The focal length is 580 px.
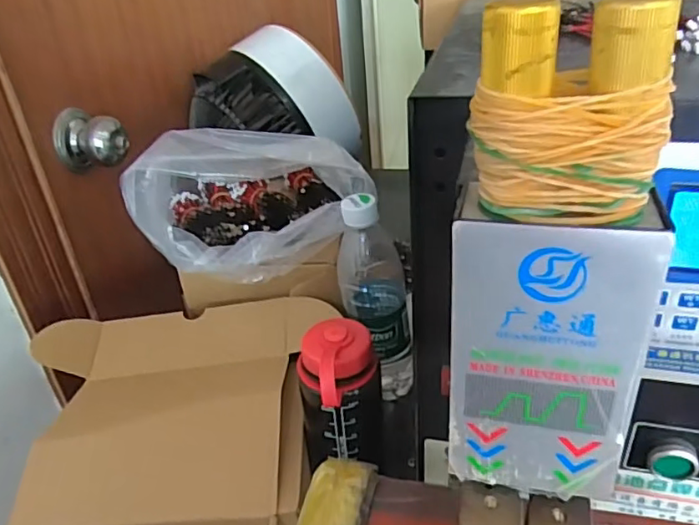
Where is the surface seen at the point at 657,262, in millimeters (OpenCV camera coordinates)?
(97, 0, 182)

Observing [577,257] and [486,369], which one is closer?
[577,257]

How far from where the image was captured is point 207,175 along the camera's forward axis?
0.58 metres

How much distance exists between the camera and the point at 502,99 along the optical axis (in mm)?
173

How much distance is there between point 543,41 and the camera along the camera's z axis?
0.17 meters

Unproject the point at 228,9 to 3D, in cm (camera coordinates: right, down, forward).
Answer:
(-21.9, -45.7, 104.8)

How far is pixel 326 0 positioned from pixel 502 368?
1.66 metres

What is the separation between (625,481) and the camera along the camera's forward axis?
407mm

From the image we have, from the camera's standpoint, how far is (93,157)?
671mm

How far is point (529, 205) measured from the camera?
190 millimetres

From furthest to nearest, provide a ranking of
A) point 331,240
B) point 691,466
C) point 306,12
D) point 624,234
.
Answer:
point 306,12 → point 331,240 → point 691,466 → point 624,234

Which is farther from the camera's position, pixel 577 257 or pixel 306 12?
pixel 306 12

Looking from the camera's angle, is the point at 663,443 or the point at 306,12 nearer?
the point at 663,443

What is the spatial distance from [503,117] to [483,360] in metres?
0.09

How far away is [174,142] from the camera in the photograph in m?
0.57

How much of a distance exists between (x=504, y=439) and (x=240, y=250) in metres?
0.38

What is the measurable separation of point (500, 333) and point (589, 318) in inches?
1.20

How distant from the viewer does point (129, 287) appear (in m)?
0.77

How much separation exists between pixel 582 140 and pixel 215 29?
95.4cm

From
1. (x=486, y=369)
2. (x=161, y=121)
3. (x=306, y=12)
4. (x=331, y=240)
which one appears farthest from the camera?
(x=306, y=12)

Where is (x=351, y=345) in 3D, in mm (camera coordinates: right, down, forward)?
(1, 65, 449)

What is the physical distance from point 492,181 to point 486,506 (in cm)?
15.8

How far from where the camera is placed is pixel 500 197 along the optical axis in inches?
7.57
